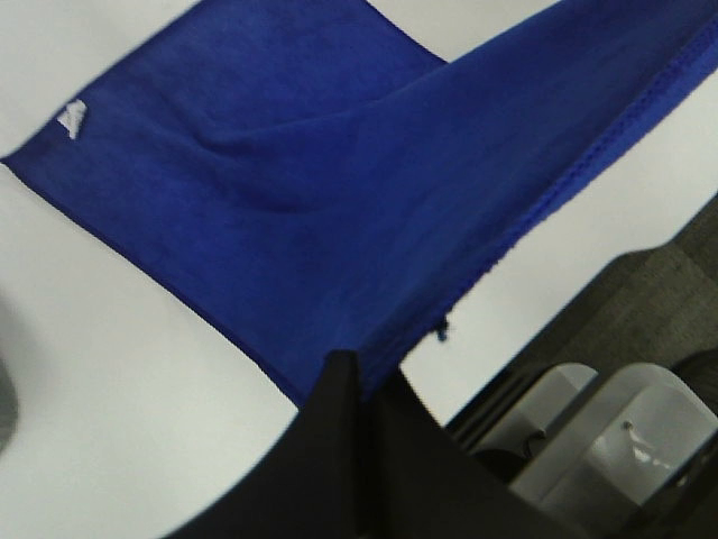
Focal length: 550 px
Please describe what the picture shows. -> The picture shows a dark gripper over a white surface, holding up part of a blue cloth while the rest lies flat.
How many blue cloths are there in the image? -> There is one blue cloth in the image.
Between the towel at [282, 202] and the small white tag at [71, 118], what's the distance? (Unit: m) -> 0.194 metres
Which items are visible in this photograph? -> A blue cloth with a small white tag, a white surface, a dark gripper, and some grey and clear plastic-like objects at the lower right are visible.
